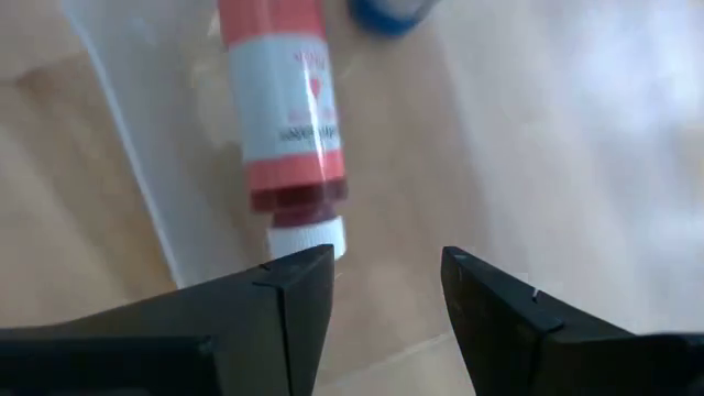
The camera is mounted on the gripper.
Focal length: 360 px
wrist view, fingers at the blue-capped bottle, up or down?
The answer is up.

Let me know the depth of the white cap.
Maybe 11.6 cm.

How far must the end effector travel sideways and vertically to aim directly at the white cap?
Correction is 3.2 cm left and 0.2 cm up.

how far do I still have to push forward to be even with the blue-capped bottle
7.4 cm forward.

